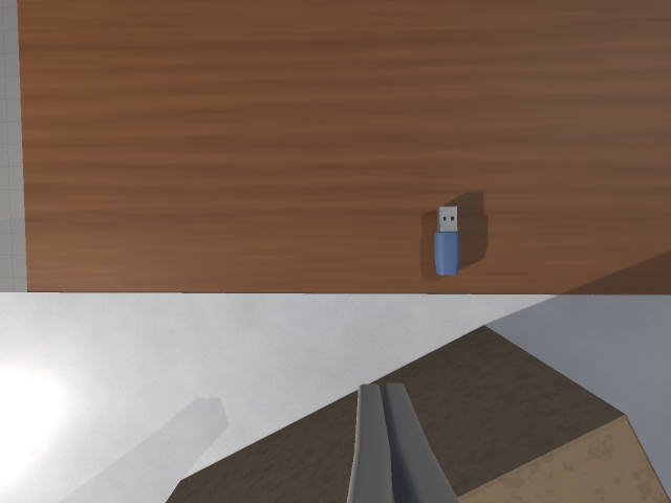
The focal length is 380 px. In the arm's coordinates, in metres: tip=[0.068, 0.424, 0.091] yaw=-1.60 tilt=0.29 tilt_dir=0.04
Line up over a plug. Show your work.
Plug: at (447, 241)
Going straight down, the gripper lands at: (364, 328)
Offset right in the picture ≈ 0.040 m
Offset up in the picture ≈ 0.041 m
Picture right, in the arm's axes = (cos(yaw), sin(yaw)) = (cos(-1.60), sin(-1.60)) = (-0.029, -1.000)
Picture up, in the arm's axes = (-sin(yaw), cos(yaw)) = (1.000, -0.029)
Move = offset right × picture right + offset up × picture up = 0.040 × (-0.029, -1.000) + 0.041 × (1.000, -0.029) = (0.040, -0.041) m
New position = tip + move = (0.068, 0.424) + (0.040, -0.041) = (0.108, 0.383) m
Length of the move = √(0.040² + (-0.041)²) = 0.057 m
Lined up to begin with (within 0.02 m)? 0.057 ≥ 0.02, so no
